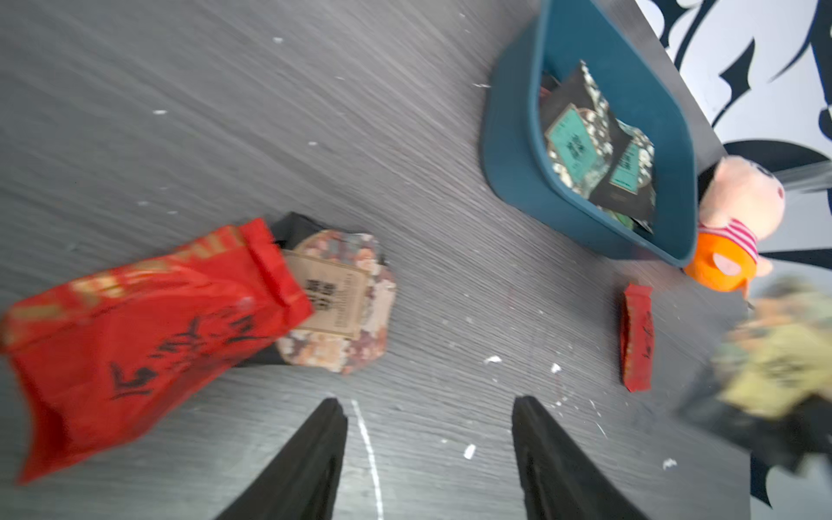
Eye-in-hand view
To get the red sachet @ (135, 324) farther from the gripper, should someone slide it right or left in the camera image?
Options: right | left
left
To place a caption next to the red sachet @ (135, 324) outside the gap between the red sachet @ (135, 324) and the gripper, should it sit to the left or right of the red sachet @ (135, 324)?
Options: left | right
left
